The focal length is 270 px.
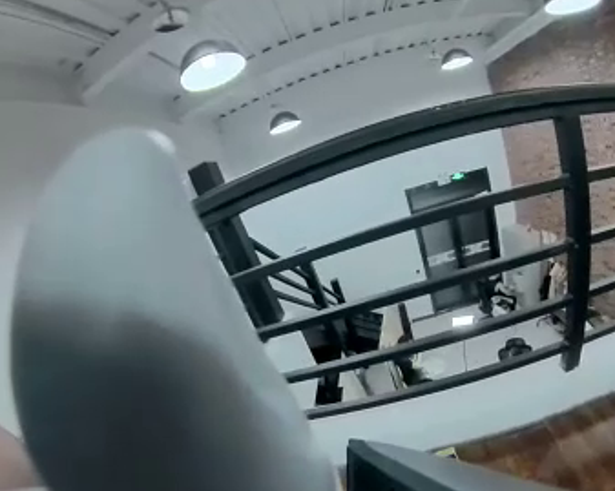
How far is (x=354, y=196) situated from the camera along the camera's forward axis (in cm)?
600.1

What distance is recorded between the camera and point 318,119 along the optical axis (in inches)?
218.14

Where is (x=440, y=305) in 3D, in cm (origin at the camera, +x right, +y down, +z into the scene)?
(339.1, 144.6, 639.9)

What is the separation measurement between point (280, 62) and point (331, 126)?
1950 mm

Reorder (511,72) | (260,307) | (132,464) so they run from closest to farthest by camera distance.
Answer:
(132,464) < (260,307) < (511,72)

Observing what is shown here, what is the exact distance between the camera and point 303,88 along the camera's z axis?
17.855 feet

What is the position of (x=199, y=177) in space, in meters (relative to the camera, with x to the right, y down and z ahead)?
(-0.699, -0.453, 1.782)

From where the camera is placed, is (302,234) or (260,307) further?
(302,234)

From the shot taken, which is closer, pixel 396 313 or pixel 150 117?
pixel 150 117

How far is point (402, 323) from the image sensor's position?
509.5 centimetres

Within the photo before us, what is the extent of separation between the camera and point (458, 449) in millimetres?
675

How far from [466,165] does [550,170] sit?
6.026ft

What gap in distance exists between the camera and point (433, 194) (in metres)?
5.939

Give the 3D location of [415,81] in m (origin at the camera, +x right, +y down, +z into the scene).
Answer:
(2.071, -3.385, 5.107)

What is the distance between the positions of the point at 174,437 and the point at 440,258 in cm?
711.3

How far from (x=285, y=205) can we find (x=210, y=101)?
8.849ft

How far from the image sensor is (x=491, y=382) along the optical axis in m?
0.766

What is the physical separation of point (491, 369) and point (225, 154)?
5839mm

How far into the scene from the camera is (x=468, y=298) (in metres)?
6.240

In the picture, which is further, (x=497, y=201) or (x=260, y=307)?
(x=260, y=307)

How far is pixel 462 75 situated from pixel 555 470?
6.641 m

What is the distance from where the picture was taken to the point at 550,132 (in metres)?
3.719

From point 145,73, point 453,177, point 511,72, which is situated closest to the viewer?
point 145,73
